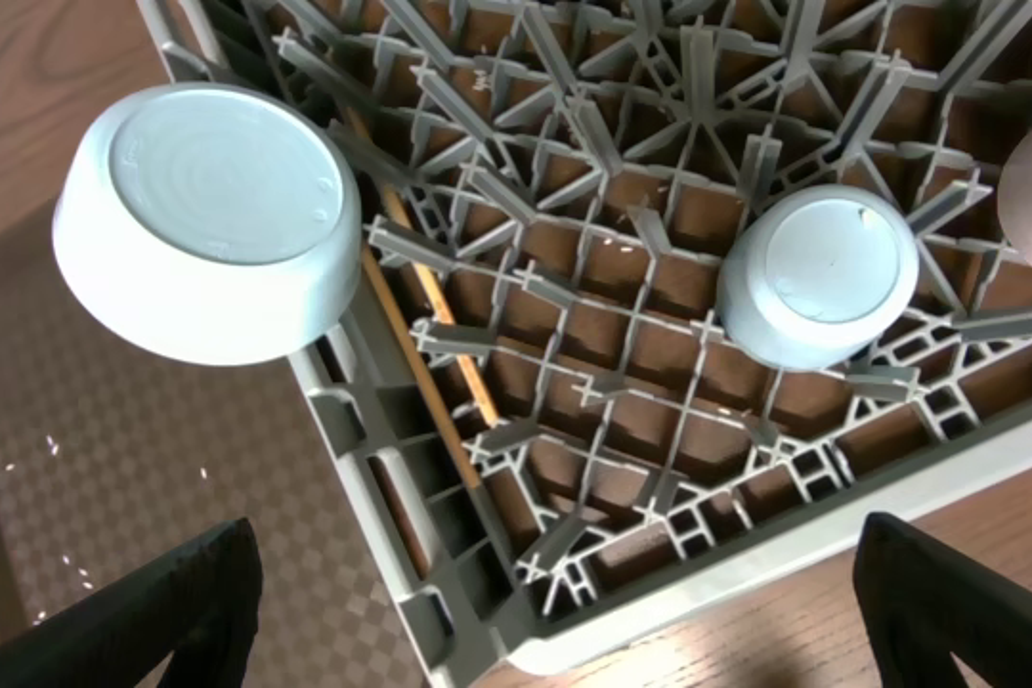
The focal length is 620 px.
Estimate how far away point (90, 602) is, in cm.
6.6
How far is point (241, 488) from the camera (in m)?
0.385
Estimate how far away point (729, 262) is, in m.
0.279
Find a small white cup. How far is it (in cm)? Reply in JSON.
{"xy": [820, 268], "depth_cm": 21.3}
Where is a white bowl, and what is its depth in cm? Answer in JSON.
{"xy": [209, 211], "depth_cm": 22.7}
